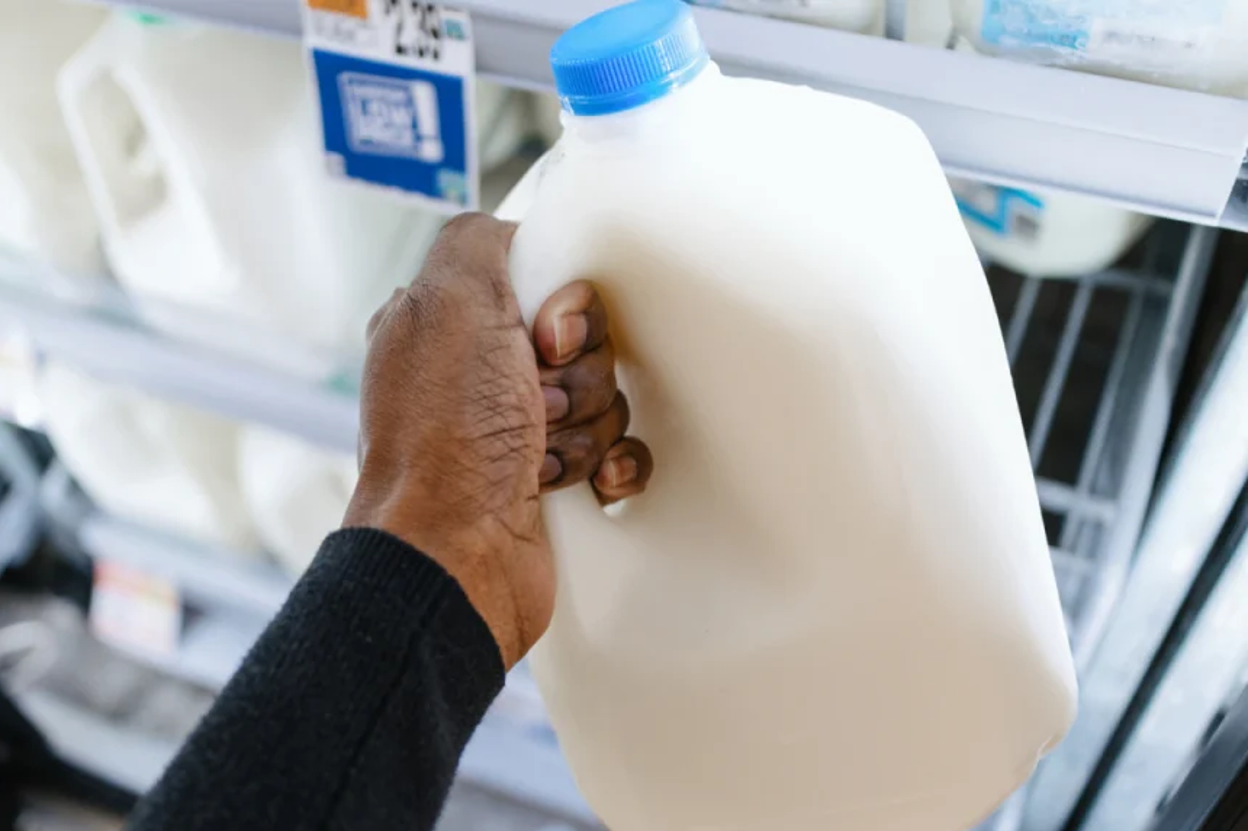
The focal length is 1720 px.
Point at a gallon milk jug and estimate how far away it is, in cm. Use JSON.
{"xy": [232, 190], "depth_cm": 86.5}
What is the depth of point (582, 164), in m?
0.636
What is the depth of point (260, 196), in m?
0.871
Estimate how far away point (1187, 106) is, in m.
0.624
